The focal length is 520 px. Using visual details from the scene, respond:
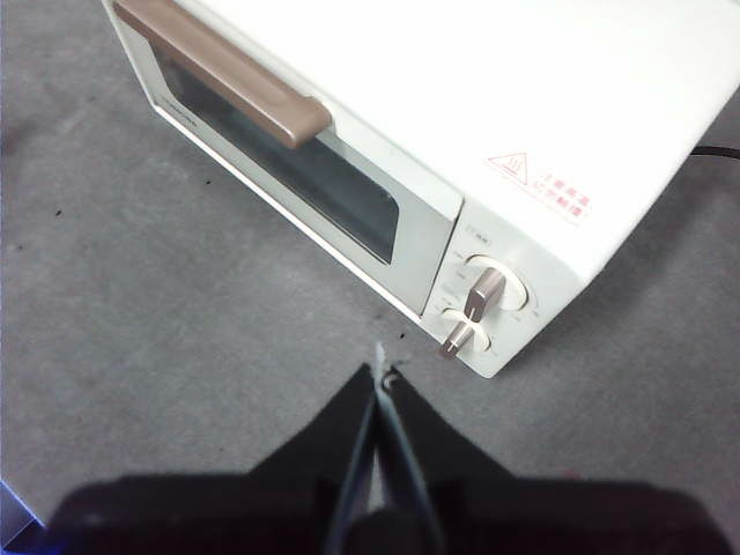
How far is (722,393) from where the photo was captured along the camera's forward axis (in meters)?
0.41

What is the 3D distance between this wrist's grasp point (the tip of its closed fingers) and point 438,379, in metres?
0.28

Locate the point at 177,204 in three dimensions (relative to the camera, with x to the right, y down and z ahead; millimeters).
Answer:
(-173, -62, 448)

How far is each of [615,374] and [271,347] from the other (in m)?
0.27

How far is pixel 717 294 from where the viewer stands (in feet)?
1.47

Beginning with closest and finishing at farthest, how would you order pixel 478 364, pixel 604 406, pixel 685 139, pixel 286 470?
pixel 286 470 → pixel 685 139 → pixel 478 364 → pixel 604 406

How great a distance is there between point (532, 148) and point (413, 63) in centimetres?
7.3

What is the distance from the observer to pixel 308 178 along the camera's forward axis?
344 mm

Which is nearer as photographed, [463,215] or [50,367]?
[463,215]

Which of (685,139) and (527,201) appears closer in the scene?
(527,201)

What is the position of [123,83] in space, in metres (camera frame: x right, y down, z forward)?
(-0.241, -0.181, 0.494)

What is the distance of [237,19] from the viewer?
0.27 metres

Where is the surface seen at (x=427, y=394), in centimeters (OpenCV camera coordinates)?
(3.6, 9.0, 39.5)

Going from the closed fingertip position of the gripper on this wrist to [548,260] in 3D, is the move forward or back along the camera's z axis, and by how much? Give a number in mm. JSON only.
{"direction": "forward", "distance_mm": 90}

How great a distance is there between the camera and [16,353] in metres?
0.39

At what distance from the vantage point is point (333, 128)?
0.27 m

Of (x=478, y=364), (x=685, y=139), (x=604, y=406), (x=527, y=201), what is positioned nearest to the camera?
(x=527, y=201)

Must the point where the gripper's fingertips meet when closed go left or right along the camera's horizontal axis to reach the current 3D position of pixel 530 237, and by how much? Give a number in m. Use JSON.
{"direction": "right", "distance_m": 0.065}

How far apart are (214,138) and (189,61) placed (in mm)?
154

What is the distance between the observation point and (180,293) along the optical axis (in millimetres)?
415

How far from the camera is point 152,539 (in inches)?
2.08

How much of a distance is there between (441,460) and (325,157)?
244mm

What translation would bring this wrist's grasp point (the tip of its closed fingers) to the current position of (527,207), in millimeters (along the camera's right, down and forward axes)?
(64, -55, 92)

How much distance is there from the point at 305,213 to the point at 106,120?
229 millimetres

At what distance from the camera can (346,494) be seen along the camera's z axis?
0.268 feet

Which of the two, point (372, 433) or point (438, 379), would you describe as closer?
point (372, 433)

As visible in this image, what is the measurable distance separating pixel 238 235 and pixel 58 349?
6.22 inches
